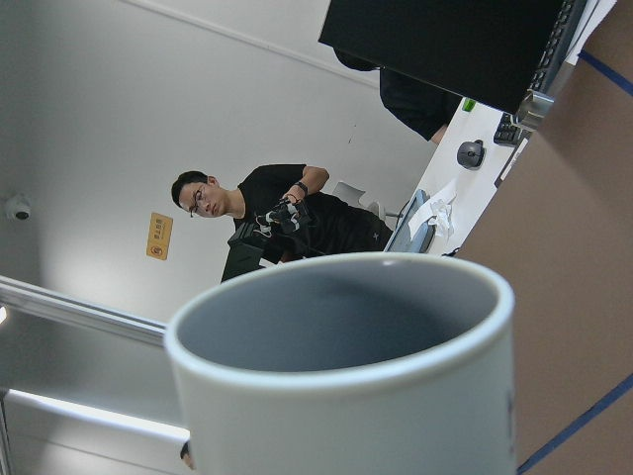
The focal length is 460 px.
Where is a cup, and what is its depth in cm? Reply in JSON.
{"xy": [343, 326], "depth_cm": 14.8}
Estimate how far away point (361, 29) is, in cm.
64.4
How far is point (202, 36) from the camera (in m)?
2.49
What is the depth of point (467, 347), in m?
0.09
